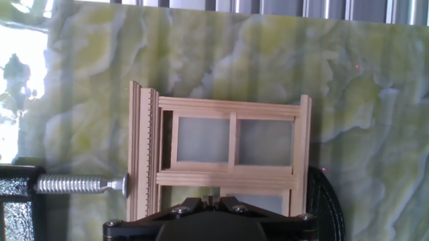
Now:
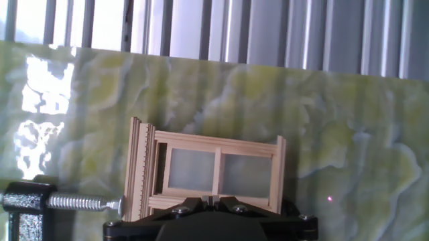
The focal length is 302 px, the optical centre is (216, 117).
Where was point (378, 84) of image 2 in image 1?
[406, 33]
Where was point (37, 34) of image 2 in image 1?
out of view
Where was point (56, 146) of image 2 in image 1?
[40, 121]
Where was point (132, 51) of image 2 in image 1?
[124, 3]
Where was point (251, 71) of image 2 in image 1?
[267, 23]
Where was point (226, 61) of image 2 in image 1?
[237, 11]
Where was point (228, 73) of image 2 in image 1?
[240, 25]
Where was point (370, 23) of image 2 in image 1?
out of view
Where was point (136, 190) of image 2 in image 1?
[141, 166]
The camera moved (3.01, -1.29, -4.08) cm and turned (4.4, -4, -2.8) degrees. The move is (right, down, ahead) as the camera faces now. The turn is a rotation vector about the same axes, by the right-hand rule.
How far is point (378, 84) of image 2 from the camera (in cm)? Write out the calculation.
Match in image 1: (406, 33)
Lens distortion: small
Corrected for the turn = (406, 33) rotated by (-4.4, 4, 2.8) degrees = (437, 64)
Disparity in x = 437 - 378 = 59 px
Pixels from centre = 437 - 216 = 221 px
Depth = (focal length * move right - pixels from centre * move ahead) / disparity = (302 * 3.01 - 221 * (-4.08)) / 59 = (909.02 - (-901.68)) / 59 = 1810.7 / 59 = 30.7 cm
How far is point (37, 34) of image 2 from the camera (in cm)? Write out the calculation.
Match in image 1: out of view, so can't triangulate
Estimated depth: about 31.0 cm
